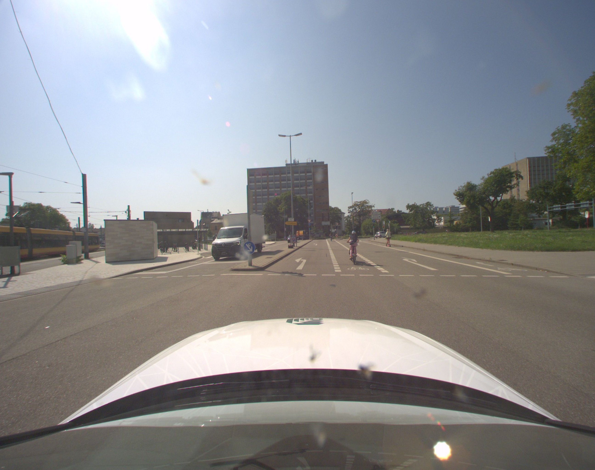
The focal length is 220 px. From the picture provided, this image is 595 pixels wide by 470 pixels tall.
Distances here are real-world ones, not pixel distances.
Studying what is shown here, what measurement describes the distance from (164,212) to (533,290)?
5660 cm

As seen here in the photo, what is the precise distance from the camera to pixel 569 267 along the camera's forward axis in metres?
8.41

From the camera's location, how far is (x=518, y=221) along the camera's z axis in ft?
245

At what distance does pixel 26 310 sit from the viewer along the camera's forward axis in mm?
5130

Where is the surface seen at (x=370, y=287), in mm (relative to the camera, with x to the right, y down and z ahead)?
(1932, 1488, 6272)

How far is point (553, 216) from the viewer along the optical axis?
238 feet

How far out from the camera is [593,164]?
20.0 m

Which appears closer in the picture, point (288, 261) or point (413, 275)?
point (413, 275)

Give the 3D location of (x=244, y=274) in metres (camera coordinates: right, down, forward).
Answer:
(-2.20, 1.55, 8.61)

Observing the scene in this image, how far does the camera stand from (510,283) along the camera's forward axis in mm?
6602

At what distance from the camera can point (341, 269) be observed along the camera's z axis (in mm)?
9385

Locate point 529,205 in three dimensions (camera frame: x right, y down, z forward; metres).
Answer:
(78.31, -9.67, 76.55)

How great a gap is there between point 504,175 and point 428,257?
34.4m

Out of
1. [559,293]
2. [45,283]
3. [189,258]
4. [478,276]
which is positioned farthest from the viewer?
[189,258]

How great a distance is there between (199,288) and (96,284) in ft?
15.3

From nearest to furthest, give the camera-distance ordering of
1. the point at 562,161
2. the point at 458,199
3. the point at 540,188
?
the point at 562,161, the point at 458,199, the point at 540,188

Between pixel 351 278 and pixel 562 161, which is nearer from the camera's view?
pixel 351 278

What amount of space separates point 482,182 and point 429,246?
2887 centimetres

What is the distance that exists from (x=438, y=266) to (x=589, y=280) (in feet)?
13.7

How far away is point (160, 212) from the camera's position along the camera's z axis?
4859 centimetres

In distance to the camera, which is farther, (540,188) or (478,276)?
(540,188)

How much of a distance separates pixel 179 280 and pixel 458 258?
1424 cm

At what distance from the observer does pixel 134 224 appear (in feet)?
51.3
